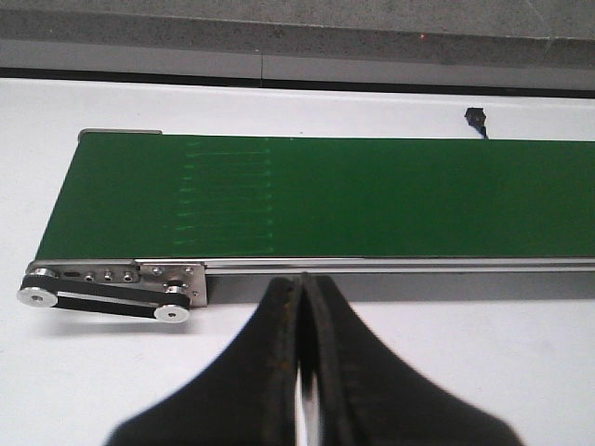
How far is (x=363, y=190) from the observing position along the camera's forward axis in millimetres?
419

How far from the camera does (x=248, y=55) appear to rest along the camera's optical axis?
59.8 centimetres

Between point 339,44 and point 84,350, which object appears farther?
point 339,44

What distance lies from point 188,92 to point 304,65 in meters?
0.160

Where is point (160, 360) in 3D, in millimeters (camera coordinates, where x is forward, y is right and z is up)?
(373, -112, -129)

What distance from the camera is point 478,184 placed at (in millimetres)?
435

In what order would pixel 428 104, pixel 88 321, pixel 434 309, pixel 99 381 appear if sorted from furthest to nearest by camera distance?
1. pixel 428 104
2. pixel 434 309
3. pixel 88 321
4. pixel 99 381

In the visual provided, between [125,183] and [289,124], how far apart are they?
0.795ft

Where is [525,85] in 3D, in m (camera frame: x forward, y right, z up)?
(0.659, 0.326, 0.167)

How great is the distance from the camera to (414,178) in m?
0.434

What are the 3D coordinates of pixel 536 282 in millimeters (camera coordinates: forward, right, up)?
(453, 235, -79)

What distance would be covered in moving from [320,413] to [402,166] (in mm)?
383

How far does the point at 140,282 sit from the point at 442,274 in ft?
0.924

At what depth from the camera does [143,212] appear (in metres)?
0.385

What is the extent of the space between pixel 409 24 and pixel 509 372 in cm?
41.5

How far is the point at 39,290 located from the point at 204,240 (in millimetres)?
121

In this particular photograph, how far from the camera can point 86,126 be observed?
1.808 feet

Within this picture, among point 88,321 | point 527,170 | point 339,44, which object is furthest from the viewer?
point 339,44

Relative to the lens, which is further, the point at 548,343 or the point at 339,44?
the point at 339,44

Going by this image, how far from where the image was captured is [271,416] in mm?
61

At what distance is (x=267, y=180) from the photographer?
42.0cm

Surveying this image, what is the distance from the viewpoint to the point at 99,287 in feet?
1.132

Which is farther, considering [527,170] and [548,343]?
[527,170]
